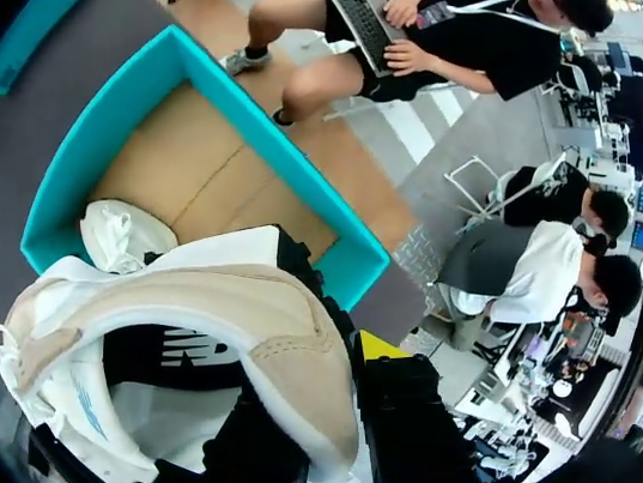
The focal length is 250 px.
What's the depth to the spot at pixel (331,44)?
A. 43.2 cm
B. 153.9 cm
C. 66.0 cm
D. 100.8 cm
D
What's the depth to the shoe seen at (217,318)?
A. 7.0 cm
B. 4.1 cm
A
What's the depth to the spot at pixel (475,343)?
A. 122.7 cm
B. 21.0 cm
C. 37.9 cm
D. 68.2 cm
A
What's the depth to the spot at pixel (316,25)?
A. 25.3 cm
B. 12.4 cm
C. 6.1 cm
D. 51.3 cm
D
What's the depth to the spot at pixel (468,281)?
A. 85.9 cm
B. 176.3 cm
A
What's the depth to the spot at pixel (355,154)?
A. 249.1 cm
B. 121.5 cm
B
